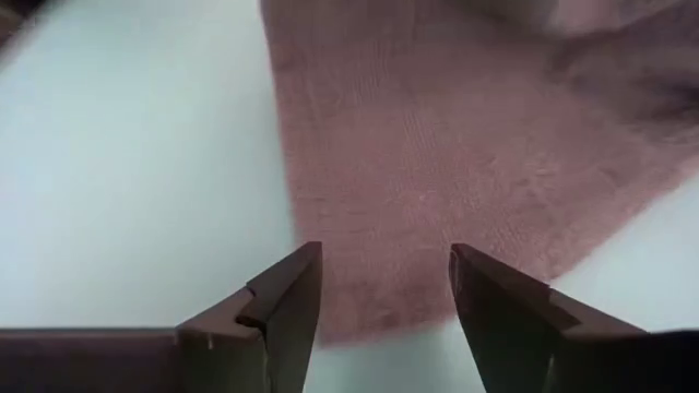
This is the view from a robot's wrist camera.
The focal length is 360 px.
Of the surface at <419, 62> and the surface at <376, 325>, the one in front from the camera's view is the surface at <376, 325>.
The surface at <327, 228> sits 130 mm from the camera.
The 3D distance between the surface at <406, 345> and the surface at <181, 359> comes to 96 mm.
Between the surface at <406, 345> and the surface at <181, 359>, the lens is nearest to the surface at <181, 359>.
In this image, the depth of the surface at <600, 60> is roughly 154 mm.
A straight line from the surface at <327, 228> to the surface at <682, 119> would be 156 mm long.
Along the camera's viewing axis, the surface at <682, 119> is 147 mm out.
